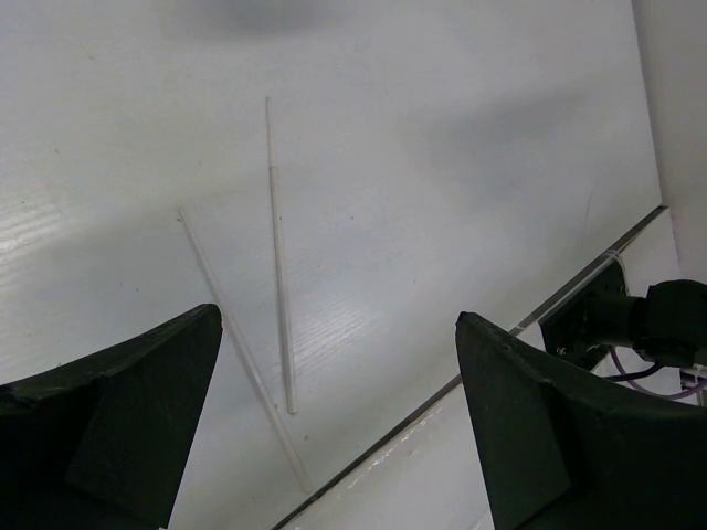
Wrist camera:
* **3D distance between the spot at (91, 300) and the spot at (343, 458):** 22 cm.
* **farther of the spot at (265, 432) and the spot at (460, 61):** The spot at (460, 61).
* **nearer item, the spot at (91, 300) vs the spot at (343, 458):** The spot at (91, 300).
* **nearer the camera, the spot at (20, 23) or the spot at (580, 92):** The spot at (20, 23).
